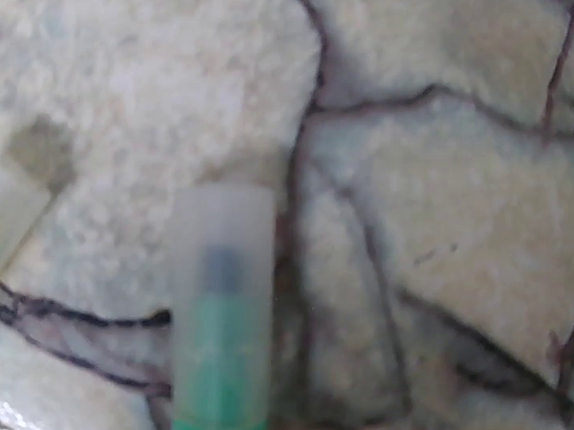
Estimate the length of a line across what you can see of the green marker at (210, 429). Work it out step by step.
Physical size ≈ 1.4 cm
Opposite edges: (171, 429), (265, 429)
Apparent size = 265 − 171 = 94 px
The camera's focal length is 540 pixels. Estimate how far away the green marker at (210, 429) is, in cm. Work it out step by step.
Distance = focal length × physical size ÷ apparent size = 540 × 1.4 ÷ 94 = 8.0 cm
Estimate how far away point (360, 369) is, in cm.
8.8
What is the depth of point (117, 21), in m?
0.084
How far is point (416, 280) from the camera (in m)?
0.086
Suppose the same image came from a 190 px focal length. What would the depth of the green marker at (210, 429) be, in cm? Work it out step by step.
Distance = focal length × physical size ÷ apparent size = 190 × 1.4 ÷ 94 = 2.8 cm
